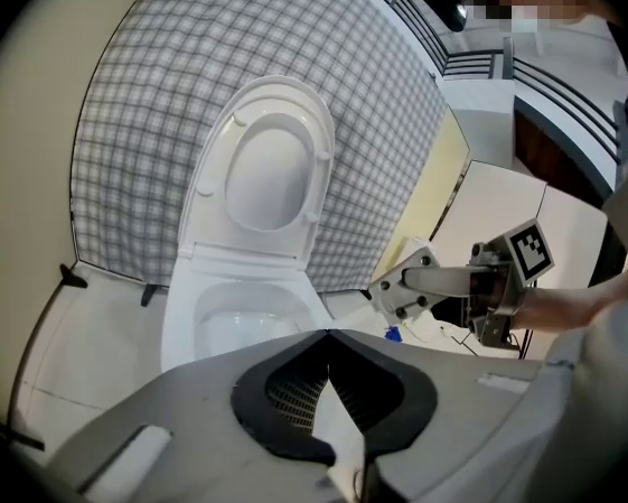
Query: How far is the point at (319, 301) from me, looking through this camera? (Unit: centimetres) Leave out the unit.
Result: 45.9
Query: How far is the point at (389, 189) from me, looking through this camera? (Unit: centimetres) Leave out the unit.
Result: 97.2
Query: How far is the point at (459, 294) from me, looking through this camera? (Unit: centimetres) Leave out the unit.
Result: 15.1
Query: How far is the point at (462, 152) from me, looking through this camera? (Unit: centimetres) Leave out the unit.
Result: 110.8
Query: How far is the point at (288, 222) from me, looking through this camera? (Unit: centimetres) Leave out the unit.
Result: 53.4
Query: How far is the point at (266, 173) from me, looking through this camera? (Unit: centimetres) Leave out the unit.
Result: 45.0
